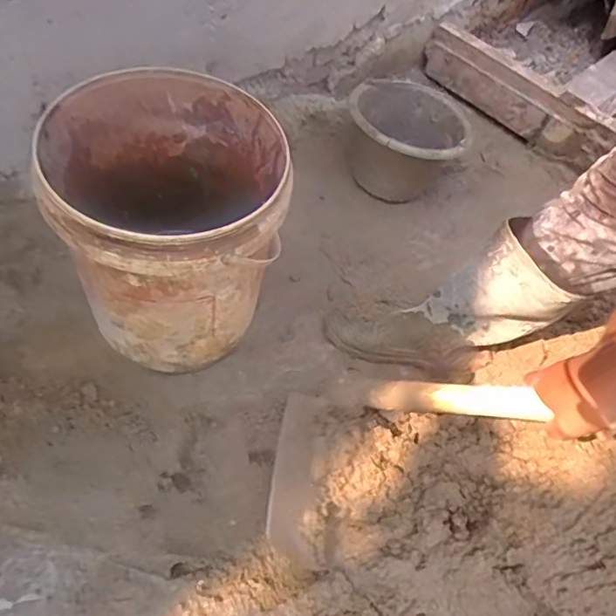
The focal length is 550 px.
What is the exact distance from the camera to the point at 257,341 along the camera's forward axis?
938 mm

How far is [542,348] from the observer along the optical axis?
87.4cm

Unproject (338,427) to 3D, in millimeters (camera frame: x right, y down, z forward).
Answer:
(44, 176, 802)

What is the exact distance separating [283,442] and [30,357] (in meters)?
0.435

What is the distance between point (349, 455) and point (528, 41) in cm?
134.6

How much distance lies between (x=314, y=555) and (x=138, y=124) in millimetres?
650

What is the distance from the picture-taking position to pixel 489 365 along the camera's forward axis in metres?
0.889

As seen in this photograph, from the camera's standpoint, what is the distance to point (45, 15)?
78.5cm

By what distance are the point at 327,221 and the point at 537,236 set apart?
0.506m

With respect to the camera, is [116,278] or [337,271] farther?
[337,271]

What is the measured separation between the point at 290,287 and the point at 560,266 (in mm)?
481

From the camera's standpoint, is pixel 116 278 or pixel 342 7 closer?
pixel 116 278

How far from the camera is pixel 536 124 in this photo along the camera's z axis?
1.251m

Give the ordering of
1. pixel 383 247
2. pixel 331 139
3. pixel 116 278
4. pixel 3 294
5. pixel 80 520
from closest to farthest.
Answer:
pixel 116 278 → pixel 80 520 → pixel 3 294 → pixel 383 247 → pixel 331 139

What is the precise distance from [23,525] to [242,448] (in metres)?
0.314

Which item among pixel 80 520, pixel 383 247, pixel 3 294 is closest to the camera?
pixel 80 520

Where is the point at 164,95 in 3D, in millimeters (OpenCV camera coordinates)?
(-202, -298, 766)

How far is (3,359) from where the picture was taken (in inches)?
33.49

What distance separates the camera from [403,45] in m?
1.312

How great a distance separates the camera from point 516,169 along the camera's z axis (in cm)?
124.7

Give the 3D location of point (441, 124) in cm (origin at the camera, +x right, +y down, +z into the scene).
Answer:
(29.2, -40.3, 119.6)

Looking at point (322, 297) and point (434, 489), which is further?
point (322, 297)

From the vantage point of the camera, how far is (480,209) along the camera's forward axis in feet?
3.887
